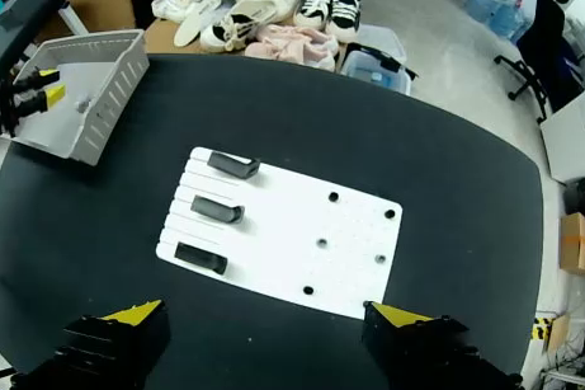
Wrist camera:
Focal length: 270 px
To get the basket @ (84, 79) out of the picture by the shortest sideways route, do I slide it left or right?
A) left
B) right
A
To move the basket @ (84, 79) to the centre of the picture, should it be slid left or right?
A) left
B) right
B
